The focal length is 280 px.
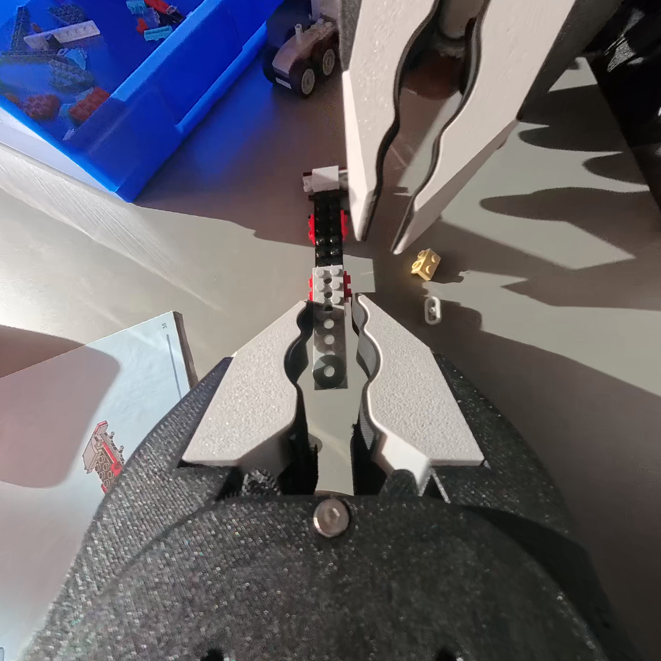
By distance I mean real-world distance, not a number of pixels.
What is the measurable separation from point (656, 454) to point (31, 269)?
373 millimetres

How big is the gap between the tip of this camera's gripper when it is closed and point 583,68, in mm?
260

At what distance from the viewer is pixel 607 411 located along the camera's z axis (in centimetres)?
13.6

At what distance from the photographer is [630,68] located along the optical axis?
193 millimetres

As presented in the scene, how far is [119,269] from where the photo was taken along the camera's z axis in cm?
18.3

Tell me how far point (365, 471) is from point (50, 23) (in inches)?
18.88

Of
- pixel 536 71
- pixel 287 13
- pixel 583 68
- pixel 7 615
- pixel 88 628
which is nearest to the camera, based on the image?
pixel 88 628

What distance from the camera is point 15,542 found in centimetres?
13.8

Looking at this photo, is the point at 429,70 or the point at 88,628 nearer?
the point at 88,628

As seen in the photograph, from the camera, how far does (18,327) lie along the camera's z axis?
0.175 metres

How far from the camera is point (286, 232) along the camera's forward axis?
0.595 ft

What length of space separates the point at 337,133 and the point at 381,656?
250mm

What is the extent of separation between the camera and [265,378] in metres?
0.086

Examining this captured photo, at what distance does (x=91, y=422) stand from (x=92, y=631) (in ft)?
0.498

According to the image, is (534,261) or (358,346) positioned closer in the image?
(358,346)

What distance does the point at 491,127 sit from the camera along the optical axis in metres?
0.103

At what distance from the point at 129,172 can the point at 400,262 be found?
0.175 meters

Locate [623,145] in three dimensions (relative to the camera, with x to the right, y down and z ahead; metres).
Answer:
(0.191, -0.120, 0.180)

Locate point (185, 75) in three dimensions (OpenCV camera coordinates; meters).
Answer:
(-0.091, -0.160, 0.174)

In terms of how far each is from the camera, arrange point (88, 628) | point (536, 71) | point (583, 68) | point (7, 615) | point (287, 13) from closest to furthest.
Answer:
point (88, 628) < point (536, 71) < point (7, 615) < point (583, 68) < point (287, 13)

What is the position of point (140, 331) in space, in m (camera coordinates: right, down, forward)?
(-0.115, 0.001, 0.168)

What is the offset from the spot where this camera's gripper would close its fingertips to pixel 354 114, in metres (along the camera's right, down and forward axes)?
(0.009, -0.071, -0.040)

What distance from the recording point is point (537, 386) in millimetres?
142

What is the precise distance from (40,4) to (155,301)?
36.7 cm

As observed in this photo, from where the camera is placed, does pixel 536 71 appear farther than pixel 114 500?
Yes

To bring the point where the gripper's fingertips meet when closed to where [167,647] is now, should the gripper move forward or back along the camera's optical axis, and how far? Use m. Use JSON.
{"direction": "back", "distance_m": 0.115}

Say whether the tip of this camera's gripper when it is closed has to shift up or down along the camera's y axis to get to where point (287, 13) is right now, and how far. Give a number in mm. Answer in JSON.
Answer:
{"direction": "up", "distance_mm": 267}
